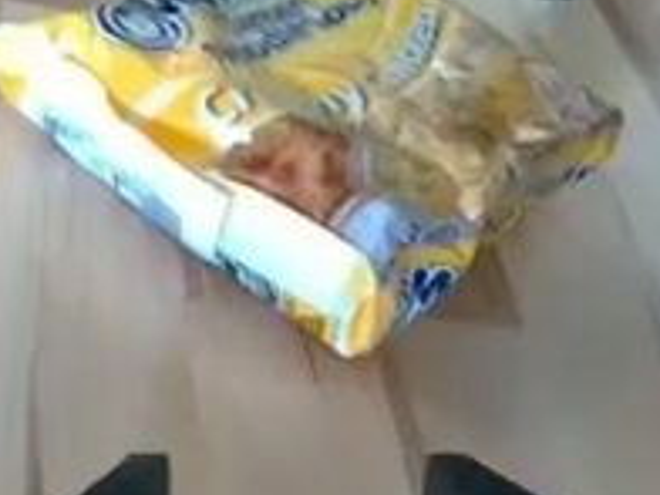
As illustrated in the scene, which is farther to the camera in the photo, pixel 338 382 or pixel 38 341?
pixel 338 382

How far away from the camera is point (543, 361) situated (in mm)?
270

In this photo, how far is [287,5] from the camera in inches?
11.07

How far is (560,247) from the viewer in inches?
12.07

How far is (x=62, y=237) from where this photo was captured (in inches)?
9.47

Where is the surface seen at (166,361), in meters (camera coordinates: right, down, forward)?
(-0.035, 0.024, 0.226)

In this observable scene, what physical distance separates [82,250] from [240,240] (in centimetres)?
3.9

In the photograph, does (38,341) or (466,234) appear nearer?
(38,341)

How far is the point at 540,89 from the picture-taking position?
0.293 metres

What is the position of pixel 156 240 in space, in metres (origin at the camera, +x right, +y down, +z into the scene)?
(-0.041, -0.001, 0.251)

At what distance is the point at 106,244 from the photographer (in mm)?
245

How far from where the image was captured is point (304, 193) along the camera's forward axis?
0.737 feet

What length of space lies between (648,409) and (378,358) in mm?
70

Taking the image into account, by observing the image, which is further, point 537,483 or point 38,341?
point 537,483

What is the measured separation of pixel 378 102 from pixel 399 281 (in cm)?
5.5

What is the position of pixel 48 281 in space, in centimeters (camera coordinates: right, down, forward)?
(-6.1, 0.7, 23.0)

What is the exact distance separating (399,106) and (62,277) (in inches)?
3.52

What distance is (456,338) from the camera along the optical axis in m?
0.265

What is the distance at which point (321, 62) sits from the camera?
26.5 centimetres

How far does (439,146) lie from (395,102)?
0.64 inches
